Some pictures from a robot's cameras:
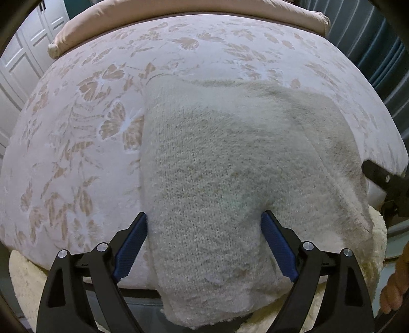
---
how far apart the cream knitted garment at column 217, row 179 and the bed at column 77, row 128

265 millimeters

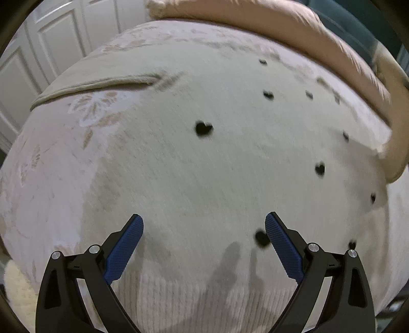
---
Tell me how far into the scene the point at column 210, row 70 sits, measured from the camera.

257 millimeters

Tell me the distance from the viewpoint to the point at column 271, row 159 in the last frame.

190 millimeters

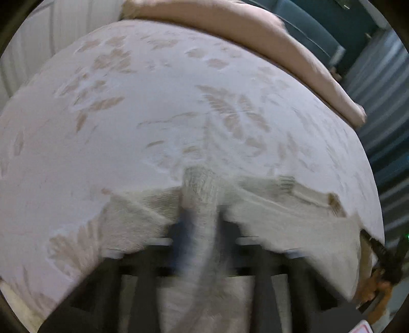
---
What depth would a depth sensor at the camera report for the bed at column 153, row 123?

178 millimeters

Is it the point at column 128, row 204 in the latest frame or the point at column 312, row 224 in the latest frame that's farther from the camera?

the point at column 312, row 224 in the latest frame

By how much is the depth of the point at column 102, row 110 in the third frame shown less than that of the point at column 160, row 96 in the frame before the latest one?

55 millimeters

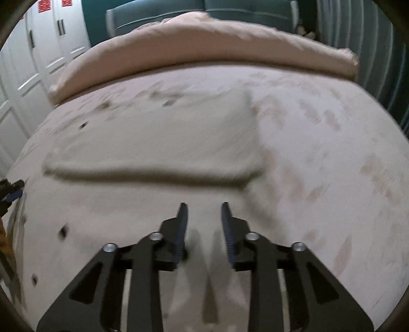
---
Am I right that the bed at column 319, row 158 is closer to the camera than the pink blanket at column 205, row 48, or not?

yes

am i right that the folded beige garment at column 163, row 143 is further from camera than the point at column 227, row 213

yes

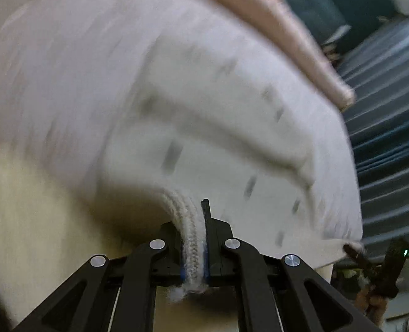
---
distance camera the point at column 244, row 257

75 millimeters

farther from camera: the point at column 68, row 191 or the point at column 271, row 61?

the point at column 271, row 61

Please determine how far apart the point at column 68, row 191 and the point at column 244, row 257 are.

223 millimeters

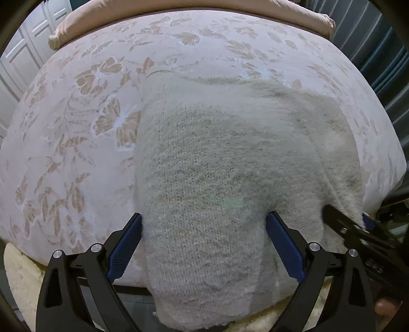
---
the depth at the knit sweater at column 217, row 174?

106 millimeters

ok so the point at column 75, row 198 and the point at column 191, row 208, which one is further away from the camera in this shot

the point at column 75, row 198

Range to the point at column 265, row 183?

111 millimeters

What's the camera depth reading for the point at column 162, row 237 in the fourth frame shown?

76 millimeters

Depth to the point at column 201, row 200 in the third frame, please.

158 millimeters

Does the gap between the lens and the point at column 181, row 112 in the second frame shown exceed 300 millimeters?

no

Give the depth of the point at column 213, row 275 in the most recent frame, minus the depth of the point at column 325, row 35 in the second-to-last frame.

-1288 millimeters

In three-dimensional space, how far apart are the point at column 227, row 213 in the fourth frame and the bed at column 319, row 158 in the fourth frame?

152 millimeters

